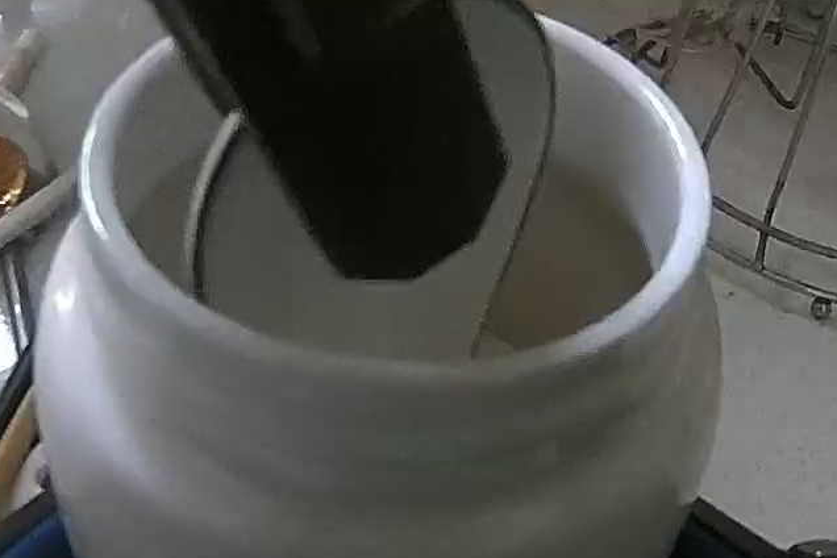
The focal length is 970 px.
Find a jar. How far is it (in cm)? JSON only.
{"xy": [253, 492], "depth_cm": 7.8}
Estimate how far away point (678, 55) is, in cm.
35.5
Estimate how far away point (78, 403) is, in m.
0.086
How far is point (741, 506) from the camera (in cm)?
21.1
